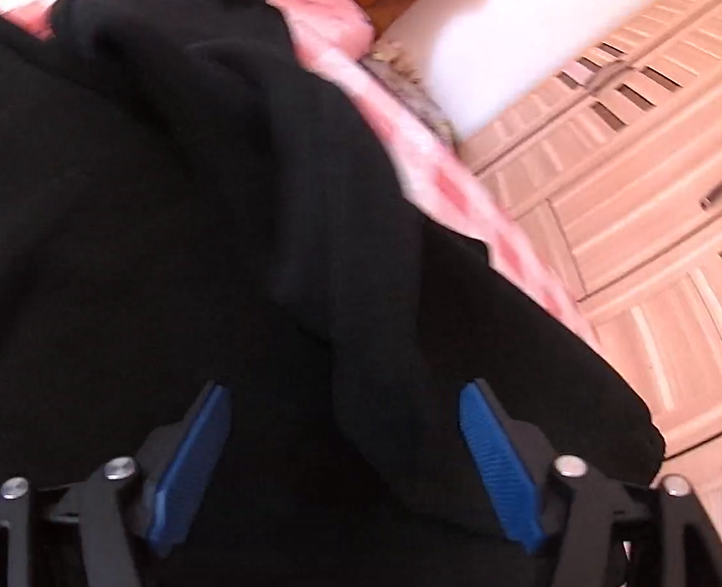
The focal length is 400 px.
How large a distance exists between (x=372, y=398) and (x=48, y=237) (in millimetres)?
138

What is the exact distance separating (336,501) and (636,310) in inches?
31.98

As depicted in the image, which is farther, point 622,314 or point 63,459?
point 622,314

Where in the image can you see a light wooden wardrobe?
(704,222)

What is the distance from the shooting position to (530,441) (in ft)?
0.28

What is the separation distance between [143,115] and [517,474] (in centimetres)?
20.1

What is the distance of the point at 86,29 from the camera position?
0.13 meters

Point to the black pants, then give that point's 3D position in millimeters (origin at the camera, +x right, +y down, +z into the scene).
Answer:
(103, 222), at (-97, -27, 128)

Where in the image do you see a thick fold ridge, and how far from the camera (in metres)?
(349, 263), 0.157 metres

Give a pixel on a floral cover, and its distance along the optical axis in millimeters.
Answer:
(401,68), 1559 millimeters

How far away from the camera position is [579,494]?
64 millimetres

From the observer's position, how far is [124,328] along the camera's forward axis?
12.0 cm

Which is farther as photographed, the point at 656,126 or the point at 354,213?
the point at 656,126

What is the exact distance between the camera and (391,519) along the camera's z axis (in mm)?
159

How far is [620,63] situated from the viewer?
3.634 feet

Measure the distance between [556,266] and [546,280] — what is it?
0.45 m

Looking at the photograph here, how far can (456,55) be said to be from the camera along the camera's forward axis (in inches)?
60.26

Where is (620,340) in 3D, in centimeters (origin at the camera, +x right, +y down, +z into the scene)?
(53.6, 9.8, 70.1)

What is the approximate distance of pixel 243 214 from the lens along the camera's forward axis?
0.546 feet

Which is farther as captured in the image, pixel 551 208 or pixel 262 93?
pixel 551 208

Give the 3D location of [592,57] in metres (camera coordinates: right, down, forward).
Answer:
(0.985, -0.979, 1.268)
